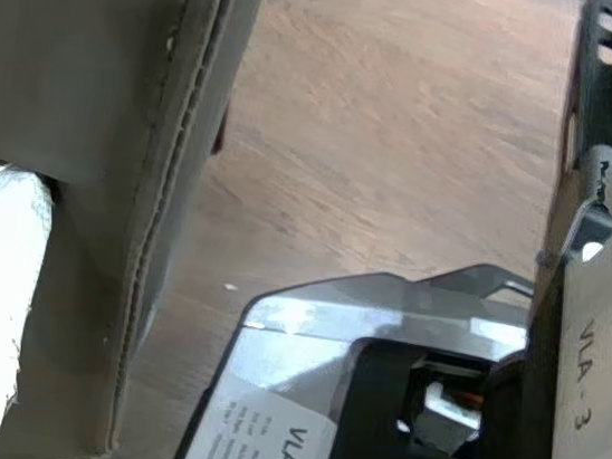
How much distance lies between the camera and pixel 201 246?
942 millimetres

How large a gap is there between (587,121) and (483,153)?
2.120ft

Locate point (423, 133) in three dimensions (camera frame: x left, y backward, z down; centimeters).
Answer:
(-18.5, -115.1, -15.2)

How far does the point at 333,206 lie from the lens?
40.62 inches

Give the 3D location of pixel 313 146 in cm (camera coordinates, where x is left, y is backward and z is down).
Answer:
(-1.0, -107.2, -12.3)

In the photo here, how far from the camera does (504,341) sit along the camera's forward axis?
633 mm

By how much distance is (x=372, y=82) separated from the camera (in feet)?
3.85

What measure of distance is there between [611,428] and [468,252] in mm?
740

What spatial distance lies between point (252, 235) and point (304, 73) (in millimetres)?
311

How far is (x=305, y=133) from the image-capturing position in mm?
1080

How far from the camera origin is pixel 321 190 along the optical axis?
103.9 cm

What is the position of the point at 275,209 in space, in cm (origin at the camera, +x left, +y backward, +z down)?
(4.3, -100.3, -2.9)

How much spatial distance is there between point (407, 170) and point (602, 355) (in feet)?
2.49

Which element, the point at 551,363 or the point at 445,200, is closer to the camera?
the point at 551,363

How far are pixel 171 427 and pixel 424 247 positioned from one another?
444 millimetres

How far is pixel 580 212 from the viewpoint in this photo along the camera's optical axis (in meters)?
0.45

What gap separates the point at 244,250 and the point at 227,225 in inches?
1.73

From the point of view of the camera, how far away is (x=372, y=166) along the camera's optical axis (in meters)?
1.09

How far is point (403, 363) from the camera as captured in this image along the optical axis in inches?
24.09
